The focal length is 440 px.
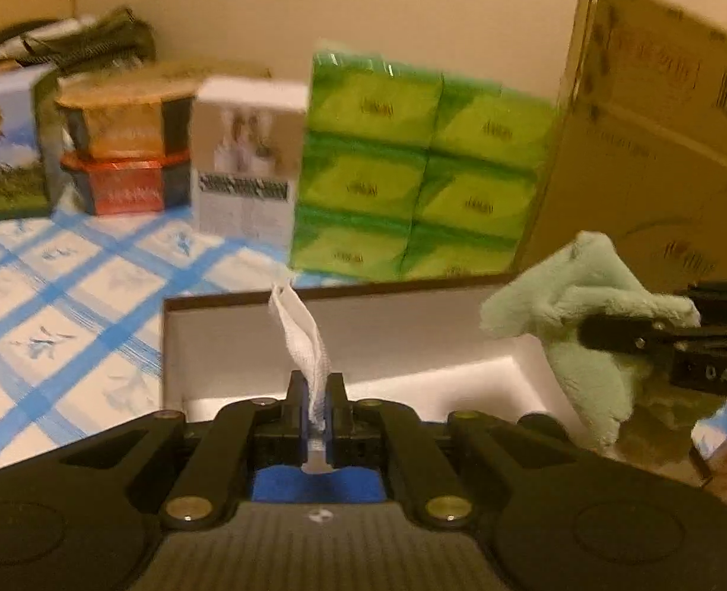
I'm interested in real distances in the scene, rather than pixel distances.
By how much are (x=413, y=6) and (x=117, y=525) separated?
1036mm

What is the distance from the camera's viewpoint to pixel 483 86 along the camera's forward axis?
406mm

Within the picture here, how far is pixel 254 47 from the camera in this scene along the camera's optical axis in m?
1.00

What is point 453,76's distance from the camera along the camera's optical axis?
0.41m

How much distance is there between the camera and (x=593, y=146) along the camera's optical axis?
1.287 ft

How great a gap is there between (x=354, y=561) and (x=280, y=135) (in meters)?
0.47

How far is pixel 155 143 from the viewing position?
49.6 centimetres

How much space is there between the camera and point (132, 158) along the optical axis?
0.50 m

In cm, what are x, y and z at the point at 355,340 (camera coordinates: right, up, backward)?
(-0.6, -3.6, -35.6)

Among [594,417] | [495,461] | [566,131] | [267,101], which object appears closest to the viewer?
[495,461]

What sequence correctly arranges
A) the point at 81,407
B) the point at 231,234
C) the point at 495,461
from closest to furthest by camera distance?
the point at 495,461, the point at 81,407, the point at 231,234

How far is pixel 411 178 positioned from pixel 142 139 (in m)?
0.34

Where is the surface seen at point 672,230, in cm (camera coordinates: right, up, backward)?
(34.0, 6.5, -39.3)

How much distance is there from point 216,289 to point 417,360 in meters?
0.23

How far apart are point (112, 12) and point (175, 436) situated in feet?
4.63

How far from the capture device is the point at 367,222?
483 millimetres

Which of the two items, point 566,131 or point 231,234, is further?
point 231,234

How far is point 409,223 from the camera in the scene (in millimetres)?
485

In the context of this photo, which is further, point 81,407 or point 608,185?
point 608,185

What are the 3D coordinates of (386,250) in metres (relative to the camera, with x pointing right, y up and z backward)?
(0.026, 0.051, -0.502)

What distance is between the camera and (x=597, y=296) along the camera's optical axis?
0.22m

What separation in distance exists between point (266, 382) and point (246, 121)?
0.923 feet

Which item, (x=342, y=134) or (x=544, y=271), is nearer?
(x=544, y=271)
